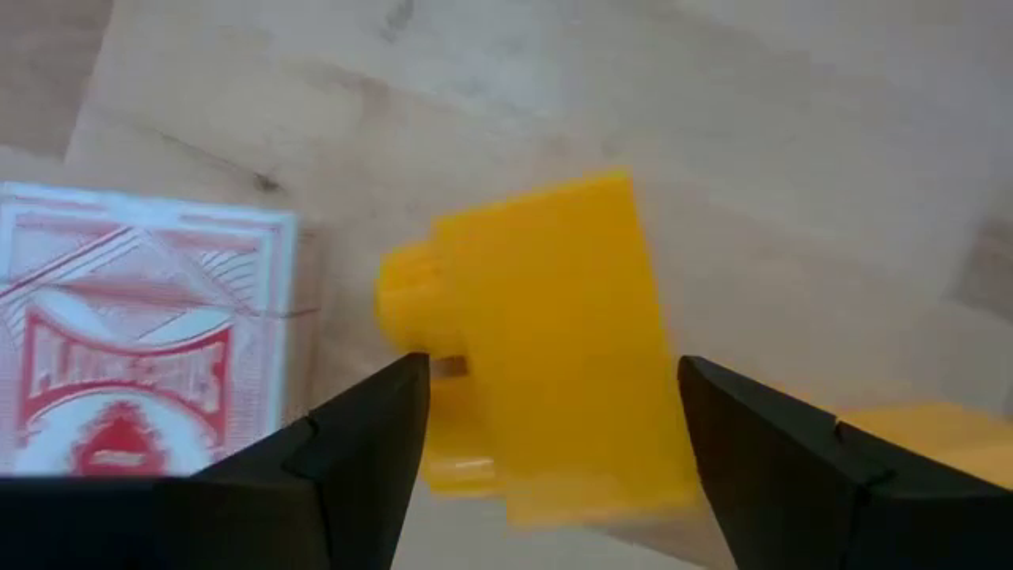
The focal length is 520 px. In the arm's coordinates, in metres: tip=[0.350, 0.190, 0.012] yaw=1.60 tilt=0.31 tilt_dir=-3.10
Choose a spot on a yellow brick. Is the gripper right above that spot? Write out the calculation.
Yellow brick: at (546, 334)
Going straight down, the gripper lands at: (555, 374)
Gap right in the image ~ -0.003 m
Gap up in the image ~ 0.009 m
Image right, in the arm's axes = (cos(yaw), sin(yaw)) = (cos(1.60), sin(1.60)) = (-0.029, 1.000)
Image up, in the arm's axes = (-sin(yaw), cos(yaw)) = (-1.000, -0.029)
Move = gap right * image right + gap up * image up = -0.003 * (-0.029, 1.000) + 0.009 * (-1.000, -0.029) = (-0.009, -0.003) m
Target = tip + move = (0.350, 0.190) + (-0.009, -0.003) = (0.341, 0.187) m
Distance to move = sqrt((-0.009)**2 + (-0.003)**2) = 0.009 m
Lined up (within 0.02 m)? 0.009 < 0.02, so yes
